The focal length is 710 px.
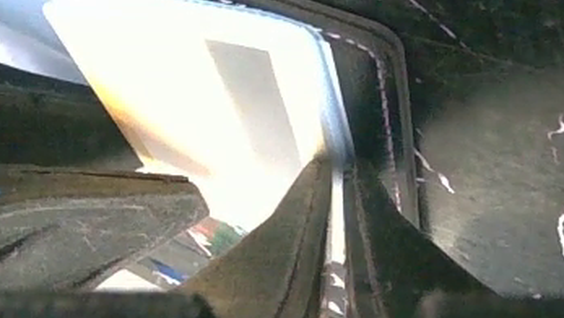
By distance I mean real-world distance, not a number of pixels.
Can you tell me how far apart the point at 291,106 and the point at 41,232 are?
5.9cm

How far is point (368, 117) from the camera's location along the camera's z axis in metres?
0.130

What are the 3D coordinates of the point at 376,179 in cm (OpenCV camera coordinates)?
(1.7, 0.4, 12.9)

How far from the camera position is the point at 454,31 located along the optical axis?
0.098 m

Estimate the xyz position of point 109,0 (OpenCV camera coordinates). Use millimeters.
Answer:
(-33, -31, 138)

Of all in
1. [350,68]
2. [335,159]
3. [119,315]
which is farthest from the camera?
[335,159]

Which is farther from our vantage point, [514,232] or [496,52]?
[514,232]

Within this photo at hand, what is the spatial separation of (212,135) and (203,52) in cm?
3.0

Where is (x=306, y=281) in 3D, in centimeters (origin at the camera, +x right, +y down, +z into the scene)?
(0.3, 1.4, 8.6)

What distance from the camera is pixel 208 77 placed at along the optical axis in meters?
0.142

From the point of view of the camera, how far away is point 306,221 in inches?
4.19

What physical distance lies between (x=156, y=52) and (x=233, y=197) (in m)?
0.055

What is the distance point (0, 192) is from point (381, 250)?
0.266 feet

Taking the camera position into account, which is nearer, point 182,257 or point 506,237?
point 506,237

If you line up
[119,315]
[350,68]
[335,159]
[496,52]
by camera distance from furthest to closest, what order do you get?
[335,159]
[350,68]
[496,52]
[119,315]

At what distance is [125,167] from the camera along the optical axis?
18.8 cm

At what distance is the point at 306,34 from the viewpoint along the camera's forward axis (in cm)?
11.4

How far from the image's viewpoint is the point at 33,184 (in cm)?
14.5

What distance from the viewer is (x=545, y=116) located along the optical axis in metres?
0.104

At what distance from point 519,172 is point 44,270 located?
0.341 ft

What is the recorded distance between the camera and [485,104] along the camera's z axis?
0.361 feet

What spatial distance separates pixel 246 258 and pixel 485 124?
48 mm
